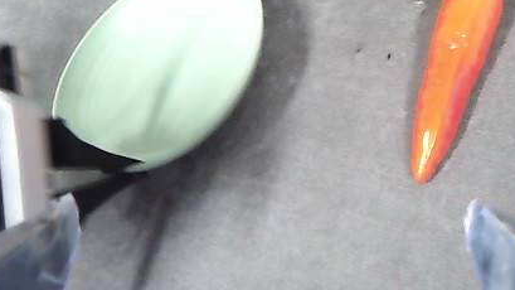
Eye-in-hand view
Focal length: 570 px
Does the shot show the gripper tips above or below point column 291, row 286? Above.
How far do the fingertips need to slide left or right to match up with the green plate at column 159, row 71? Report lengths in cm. Left: 10.0 cm.
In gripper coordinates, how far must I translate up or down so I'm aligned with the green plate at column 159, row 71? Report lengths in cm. Down: 7.5 cm.
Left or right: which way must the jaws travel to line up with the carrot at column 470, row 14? Right.
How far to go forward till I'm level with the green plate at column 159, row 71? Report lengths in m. Approx. 0.348 m.
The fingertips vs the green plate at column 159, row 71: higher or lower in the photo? Lower.
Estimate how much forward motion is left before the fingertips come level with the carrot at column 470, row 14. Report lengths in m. Approx. 0.251 m.
